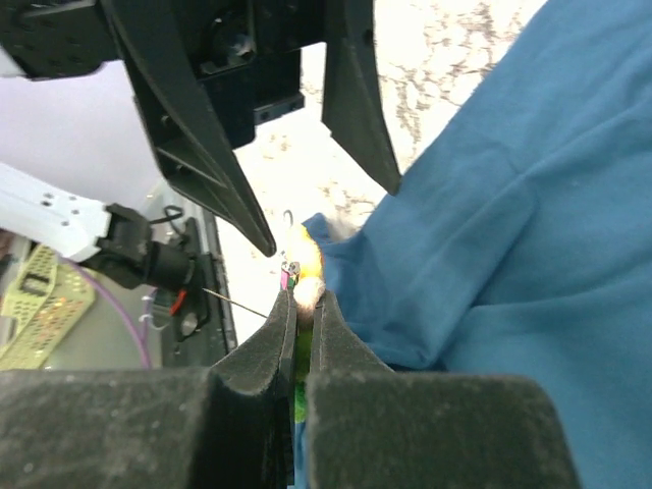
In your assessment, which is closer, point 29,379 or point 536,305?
point 29,379

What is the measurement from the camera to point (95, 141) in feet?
2.294

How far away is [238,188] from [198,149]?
0.026 metres

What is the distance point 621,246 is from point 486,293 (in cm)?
8.8

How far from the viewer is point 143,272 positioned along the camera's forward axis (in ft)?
1.683

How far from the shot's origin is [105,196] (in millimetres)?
786

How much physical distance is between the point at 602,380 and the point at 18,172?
0.545 meters

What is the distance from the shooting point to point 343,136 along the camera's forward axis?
23.8 centimetres

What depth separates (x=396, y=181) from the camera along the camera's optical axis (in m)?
0.220

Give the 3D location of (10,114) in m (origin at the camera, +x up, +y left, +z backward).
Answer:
(0.209, 0.501, -0.621)

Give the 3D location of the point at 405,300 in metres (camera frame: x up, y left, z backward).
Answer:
(-0.039, -0.057, -0.299)

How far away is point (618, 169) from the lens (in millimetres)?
264

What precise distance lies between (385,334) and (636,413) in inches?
6.29

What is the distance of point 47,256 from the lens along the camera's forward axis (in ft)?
2.895

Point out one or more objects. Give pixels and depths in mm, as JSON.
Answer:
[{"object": "brooch", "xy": [303, 280], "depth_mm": 134}, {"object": "garment", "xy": [509, 224], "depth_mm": 287}]

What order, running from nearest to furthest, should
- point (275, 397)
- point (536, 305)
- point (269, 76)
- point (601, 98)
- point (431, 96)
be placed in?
point (275, 397)
point (269, 76)
point (536, 305)
point (601, 98)
point (431, 96)

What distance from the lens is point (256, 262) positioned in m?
0.500

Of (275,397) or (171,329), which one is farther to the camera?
(171,329)
